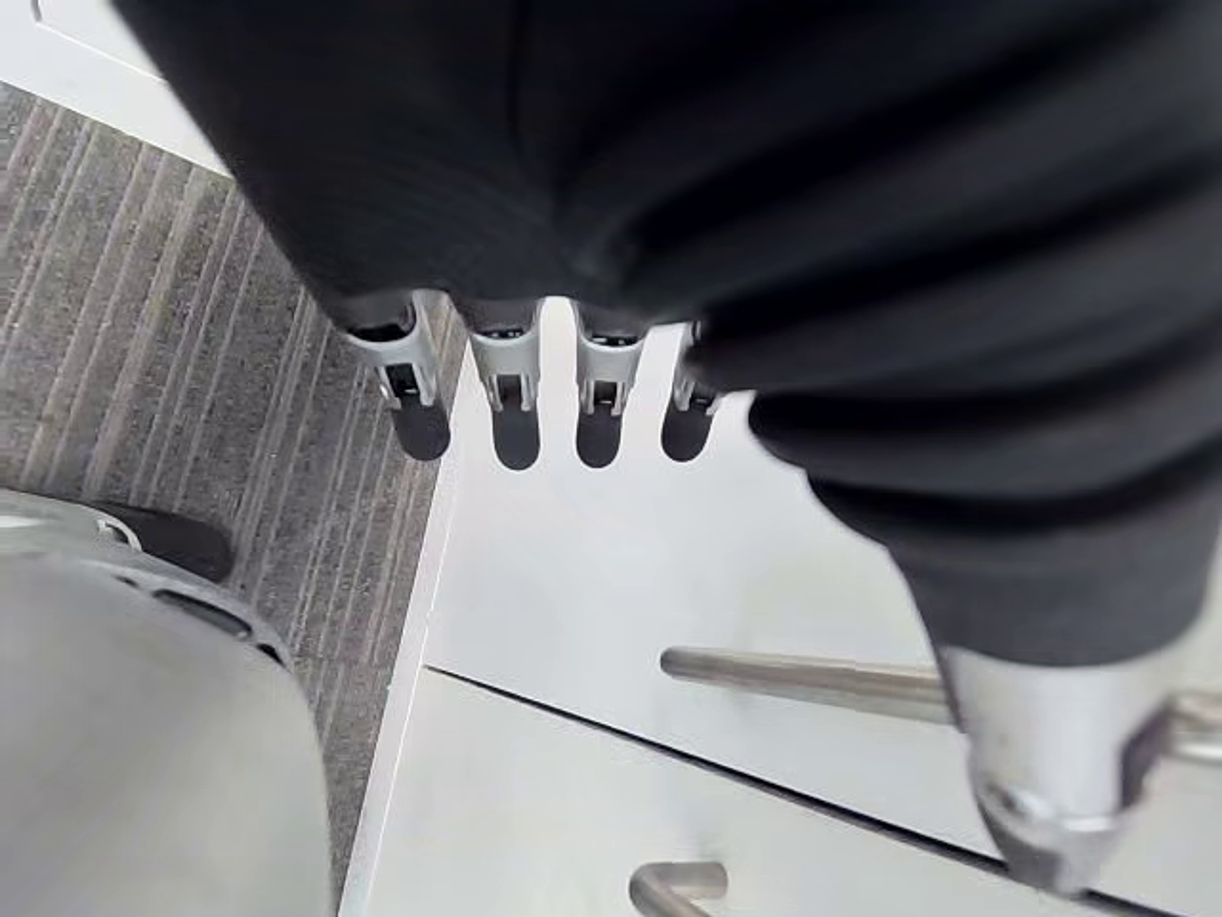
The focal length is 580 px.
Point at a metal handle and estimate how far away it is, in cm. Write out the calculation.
Position in the image: (659, 887)
Opposite edges: (629, 889), (726, 889)
Size in the image = 726 - 629 = 97 px
True size: about 3.1 cm
Depth = focal length * true size / size in the image = 580 * 3.1 / 97 = 18.5 cm
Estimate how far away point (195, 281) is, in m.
0.502
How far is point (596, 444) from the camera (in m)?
0.189
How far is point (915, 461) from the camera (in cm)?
6.3
